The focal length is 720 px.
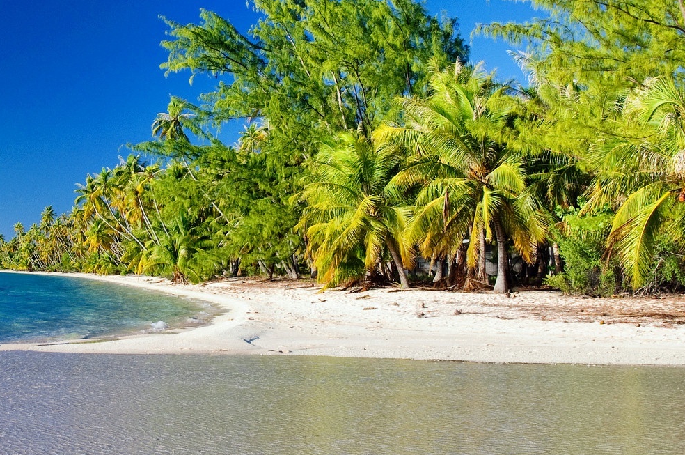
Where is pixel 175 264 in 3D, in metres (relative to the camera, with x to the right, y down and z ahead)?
(-9.19, 2.00, 38.52)

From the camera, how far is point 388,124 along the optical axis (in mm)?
21822

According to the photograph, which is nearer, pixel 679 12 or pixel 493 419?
pixel 493 419

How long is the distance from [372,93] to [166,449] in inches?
938

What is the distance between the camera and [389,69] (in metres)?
25.5

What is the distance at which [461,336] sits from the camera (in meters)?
10.3

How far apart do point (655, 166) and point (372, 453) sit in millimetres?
10555

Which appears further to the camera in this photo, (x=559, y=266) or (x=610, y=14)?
(x=559, y=266)

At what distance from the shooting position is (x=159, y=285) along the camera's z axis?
4008 centimetres

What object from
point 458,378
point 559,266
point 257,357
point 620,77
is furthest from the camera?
point 559,266

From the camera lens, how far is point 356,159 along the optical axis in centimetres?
2321

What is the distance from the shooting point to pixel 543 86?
1797cm

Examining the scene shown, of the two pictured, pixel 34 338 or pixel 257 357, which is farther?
pixel 34 338

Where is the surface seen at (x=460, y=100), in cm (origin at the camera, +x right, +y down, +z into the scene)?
(318, -352, 2036)

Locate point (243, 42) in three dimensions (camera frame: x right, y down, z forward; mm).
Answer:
(-3707, -6866, 26274)

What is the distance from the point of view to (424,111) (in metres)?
20.5

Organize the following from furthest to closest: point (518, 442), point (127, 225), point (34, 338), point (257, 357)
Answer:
point (127, 225) > point (34, 338) > point (257, 357) > point (518, 442)

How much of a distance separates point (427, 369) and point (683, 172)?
7383 mm

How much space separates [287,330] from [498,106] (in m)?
10.8

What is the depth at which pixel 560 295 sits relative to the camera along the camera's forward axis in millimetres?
18686

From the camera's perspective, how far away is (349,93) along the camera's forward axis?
1088 inches

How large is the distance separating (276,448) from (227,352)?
4821 mm

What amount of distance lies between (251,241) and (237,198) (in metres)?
1.81
